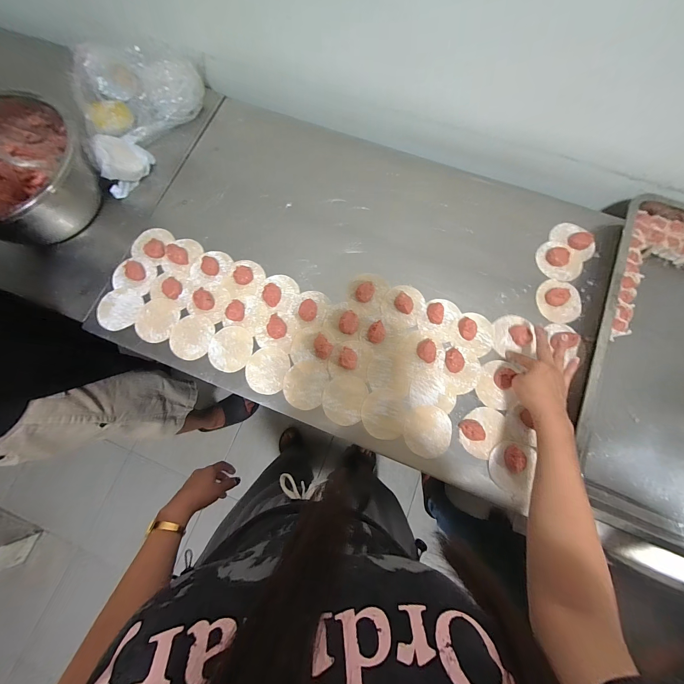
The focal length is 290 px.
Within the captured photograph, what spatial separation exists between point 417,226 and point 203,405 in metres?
1.091

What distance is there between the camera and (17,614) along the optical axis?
1.176m

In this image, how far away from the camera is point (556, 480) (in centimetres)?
35.3

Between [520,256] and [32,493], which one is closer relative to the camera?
[520,256]

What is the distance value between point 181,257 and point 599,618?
75.4cm

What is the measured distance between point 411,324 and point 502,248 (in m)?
0.246

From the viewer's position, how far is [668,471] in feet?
1.569

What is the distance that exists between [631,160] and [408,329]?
551mm

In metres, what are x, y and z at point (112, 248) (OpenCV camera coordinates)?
(-0.481, -0.196, 0.612)

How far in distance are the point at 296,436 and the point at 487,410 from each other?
35.14 inches

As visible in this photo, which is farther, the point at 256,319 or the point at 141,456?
the point at 141,456

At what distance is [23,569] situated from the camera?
1135mm

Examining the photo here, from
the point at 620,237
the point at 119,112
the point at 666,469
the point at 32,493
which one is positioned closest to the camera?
the point at 666,469

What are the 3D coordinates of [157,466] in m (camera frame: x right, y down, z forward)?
(-0.758, 0.510, 1.197)

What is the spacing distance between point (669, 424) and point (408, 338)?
18.03 inches

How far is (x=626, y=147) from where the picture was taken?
1.861 feet

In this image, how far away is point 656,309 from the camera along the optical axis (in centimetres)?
52.6

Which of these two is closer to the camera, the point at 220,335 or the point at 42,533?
the point at 220,335

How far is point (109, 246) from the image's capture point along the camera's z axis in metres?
0.609

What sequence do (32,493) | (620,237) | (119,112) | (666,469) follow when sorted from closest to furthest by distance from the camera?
(666,469) < (620,237) < (119,112) < (32,493)

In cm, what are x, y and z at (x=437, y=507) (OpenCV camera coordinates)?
(34.4, 60.0, 105.3)

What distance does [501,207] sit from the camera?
1.965ft

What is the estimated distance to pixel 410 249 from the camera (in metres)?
0.585
